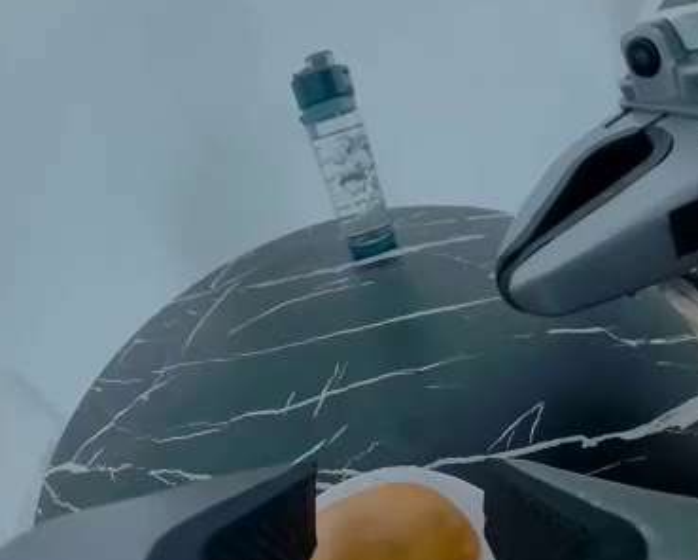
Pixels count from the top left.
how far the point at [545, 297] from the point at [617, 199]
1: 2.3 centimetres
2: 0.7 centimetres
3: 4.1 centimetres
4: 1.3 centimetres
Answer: 3
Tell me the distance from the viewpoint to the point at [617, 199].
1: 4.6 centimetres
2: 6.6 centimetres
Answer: 2
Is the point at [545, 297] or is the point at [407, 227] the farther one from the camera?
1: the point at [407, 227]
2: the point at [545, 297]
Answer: 1
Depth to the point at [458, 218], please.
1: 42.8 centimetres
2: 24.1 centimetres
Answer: 1
